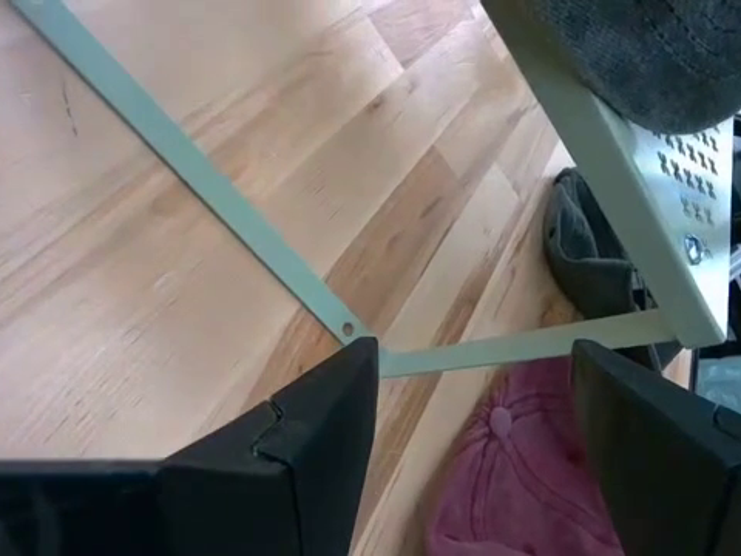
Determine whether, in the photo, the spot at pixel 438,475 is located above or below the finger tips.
The spot at pixel 438,475 appears below the finger tips in the photo.
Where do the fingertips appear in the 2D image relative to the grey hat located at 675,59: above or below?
The fingertips appear below the grey hat located at 675,59 in the 2D image.
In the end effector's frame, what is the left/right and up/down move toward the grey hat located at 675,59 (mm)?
The gripper should go 46 millimetres right and 65 millimetres up.
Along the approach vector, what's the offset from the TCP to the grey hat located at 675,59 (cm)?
Something like 2.7 centimetres.
